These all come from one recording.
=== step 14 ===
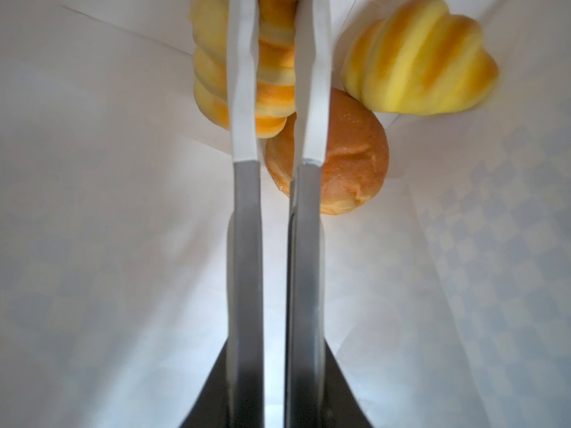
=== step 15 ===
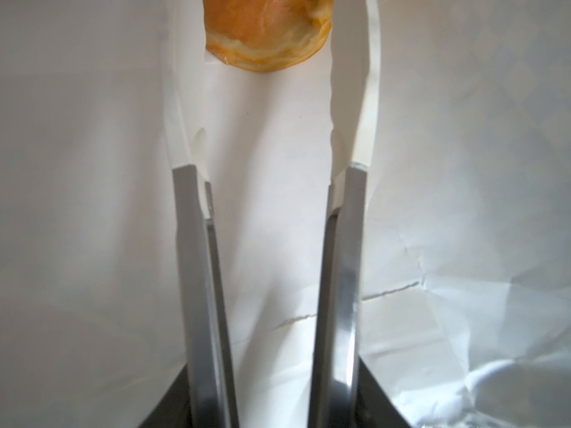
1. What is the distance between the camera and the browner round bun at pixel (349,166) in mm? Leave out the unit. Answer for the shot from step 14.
165
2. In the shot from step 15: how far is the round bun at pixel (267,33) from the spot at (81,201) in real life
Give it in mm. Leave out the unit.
161
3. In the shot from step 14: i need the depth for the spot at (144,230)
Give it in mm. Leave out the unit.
180
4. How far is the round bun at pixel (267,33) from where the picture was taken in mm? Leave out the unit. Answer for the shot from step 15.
145
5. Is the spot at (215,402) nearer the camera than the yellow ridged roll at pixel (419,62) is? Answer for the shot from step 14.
yes
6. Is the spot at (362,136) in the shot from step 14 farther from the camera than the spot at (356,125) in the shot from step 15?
yes
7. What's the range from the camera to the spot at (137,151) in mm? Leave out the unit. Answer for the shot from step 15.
160
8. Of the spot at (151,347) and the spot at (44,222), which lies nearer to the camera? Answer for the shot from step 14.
spot at (44,222)
